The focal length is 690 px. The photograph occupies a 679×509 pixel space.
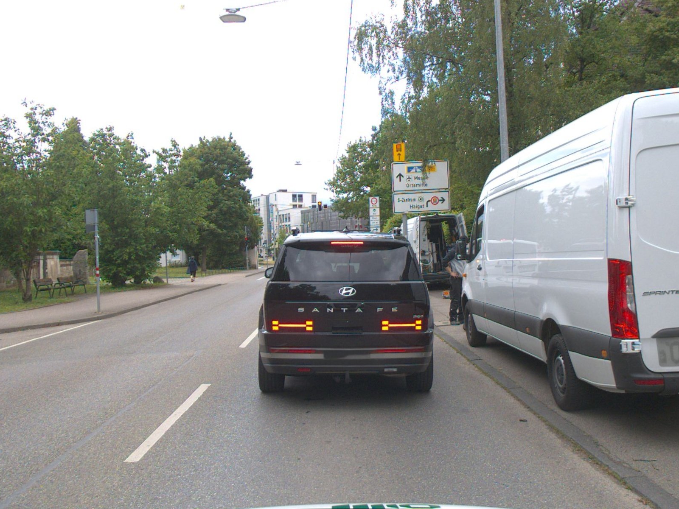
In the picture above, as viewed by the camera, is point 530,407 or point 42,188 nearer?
point 530,407

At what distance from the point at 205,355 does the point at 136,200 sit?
78.6 feet

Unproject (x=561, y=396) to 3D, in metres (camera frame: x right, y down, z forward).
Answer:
(2.14, 1.31, 6.59)

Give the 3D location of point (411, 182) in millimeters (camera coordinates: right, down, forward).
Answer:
(2511, -2417, 24056)

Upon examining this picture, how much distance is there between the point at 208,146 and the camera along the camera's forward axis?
6086 centimetres

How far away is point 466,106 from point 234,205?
1586 inches

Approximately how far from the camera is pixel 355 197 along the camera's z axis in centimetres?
6311

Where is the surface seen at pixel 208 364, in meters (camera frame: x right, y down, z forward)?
(-1.80, 1.43, 9.43)

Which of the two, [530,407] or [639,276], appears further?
[530,407]

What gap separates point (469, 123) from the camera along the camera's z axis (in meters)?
21.8

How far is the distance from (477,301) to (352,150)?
5302 cm

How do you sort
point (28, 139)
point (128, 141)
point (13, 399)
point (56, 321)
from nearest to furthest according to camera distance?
point (13, 399)
point (56, 321)
point (28, 139)
point (128, 141)

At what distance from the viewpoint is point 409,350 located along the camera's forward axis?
667 cm

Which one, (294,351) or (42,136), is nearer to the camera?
(294,351)

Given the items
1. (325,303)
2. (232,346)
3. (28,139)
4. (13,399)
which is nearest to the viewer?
(325,303)

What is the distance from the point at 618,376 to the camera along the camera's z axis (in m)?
5.28

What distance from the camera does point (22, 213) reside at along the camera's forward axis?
23.1 meters

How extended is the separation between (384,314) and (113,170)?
27.9m

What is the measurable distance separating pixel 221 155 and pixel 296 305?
55049 mm

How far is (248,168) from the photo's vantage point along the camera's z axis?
6086 cm

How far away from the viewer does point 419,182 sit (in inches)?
945

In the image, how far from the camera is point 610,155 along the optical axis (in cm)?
537

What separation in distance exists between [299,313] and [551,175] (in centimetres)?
283
